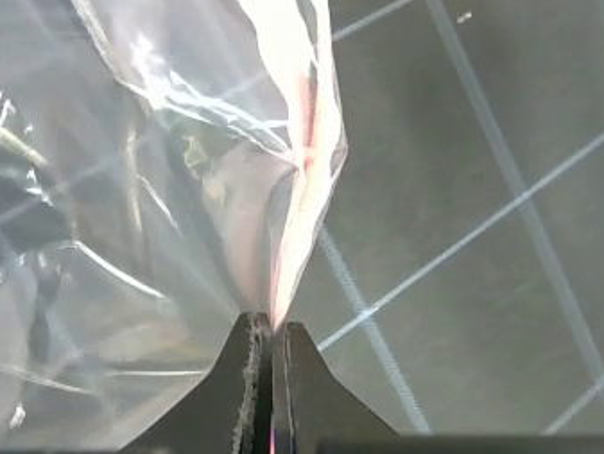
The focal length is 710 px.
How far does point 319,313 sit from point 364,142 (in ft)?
0.247

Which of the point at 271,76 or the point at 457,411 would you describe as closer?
the point at 271,76

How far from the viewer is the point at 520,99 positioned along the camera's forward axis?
0.343m

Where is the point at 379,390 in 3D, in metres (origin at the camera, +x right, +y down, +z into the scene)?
(0.033, 0.071, 0.304)

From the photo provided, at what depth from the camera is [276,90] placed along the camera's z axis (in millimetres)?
264

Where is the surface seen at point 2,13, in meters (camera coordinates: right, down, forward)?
(-0.103, -0.073, 0.241)

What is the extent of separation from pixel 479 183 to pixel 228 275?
0.135 meters

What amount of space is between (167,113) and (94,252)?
57 mm

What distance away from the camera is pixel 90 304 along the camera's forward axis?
251 mm

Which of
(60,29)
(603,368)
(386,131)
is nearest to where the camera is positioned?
(60,29)

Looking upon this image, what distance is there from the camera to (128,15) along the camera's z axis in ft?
0.845

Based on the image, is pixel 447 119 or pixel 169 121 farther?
pixel 447 119

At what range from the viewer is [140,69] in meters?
0.258

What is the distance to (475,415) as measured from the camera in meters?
0.326

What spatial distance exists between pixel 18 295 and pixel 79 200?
39mm

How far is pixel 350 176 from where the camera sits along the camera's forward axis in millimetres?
300

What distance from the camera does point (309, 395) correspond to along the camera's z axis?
0.328 ft

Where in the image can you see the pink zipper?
(305, 185)
